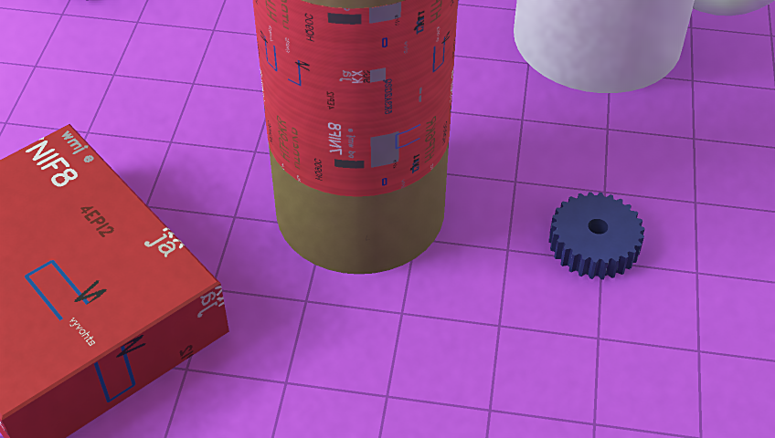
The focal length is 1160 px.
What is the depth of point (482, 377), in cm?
36.7
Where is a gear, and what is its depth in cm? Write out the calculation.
Location: (596, 235)
Edge pixels: (551, 227), (642, 245)
Apparent span = √((642 − 551)² + (245 − 227)²) = 93 px
True span ≈ 3.1 cm
Distance = focal length × true span ÷ apparent span = 1160 × 3.1 ÷ 93 = 38.7 cm
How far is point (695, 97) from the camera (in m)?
0.45
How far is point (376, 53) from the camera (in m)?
0.32
